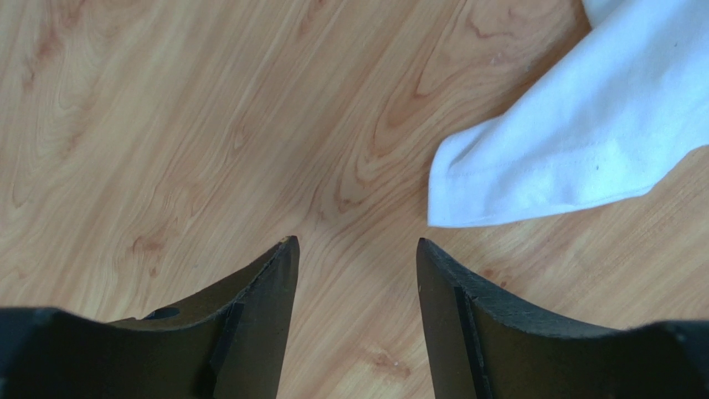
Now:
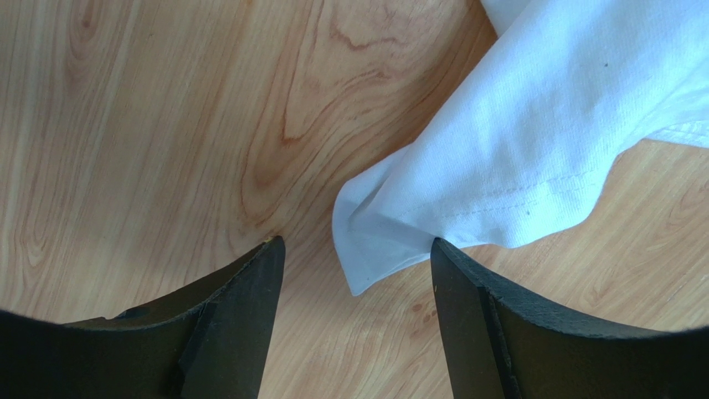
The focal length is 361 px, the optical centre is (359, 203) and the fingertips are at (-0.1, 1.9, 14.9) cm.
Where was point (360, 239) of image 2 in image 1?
[453, 184]
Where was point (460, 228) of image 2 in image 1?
[533, 184]
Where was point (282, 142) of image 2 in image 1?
[413, 96]
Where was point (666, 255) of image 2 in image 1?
out of view
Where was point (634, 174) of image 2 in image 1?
out of view
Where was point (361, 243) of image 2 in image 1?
[453, 188]
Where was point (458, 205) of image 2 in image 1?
[537, 160]
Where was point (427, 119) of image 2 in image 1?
[520, 95]
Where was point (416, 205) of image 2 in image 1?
[502, 162]
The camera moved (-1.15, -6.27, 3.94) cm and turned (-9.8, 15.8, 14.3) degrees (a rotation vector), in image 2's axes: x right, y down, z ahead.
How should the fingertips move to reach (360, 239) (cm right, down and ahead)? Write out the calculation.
In image 1: (453, 184)
Lens distortion: small
Without the rotation = (453, 184) rotated by (9.8, -15.8, -14.3) degrees = (338, 112)
Shift in y = 112 - 239 = -127 px
Pixels from centre = 112 - 203 = -91 px
Depth = (focal length · move down - pixels from centre · move ahead) / shift = (361 · (-6.27) - (-91) · 3.94) / (-127) = (-2263.47 - (-358.54)) / (-127) = -1904.93 / (-127) = 15.0 cm
Right of the camera = (x - centre x) · depth / focal length = (360 - 359) · 15.0 / 361 = 0.0 cm
Down from the camera = (y - centre y) · depth / focal length = (239 - 203) · 15.0 / 361 = 1.5 cm
From the fingertips = (right, down, depth) - fingertips = (0.0, 1.5, 15.0) - (-0.1, 1.9, 14.9) = (0.1, -0.4, 0.1) cm
Is that point where the fingertips would close? yes
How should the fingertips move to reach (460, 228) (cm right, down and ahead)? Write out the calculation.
In image 1: (533, 184)
Lens distortion: small
Without the rotation = (533, 184) rotated by (9.8, -15.8, -14.3) degrees = (410, 97)
Shift in y = 97 - 228 = -131 px
Pixels from centre = 97 - 203 = -106 px
Depth = (focal length · move down - pixels from centre · move ahead) / shift = (361 · (-6.27) - (-106) · 3.94) / (-131) = (-2263.47 - (-417.64)) / (-131) = -1845.83 / (-131) = 14.1 cm
Right of the camera = (x - centre x) · depth / focal length = (460 - 359) · 14.1 / 361 = 3.9 cm
Down from the camera = (y - centre y) · depth / focal length = (228 - 203) · 14.1 / 361 = 1.0 cm
From the fingertips = (right, down, depth) - fingertips = (3.9, 1.0, 14.1) - (-0.1, 1.9, 14.9) = (4.0, -0.9, -0.8) cm
Is that point where the fingertips would close? maybe
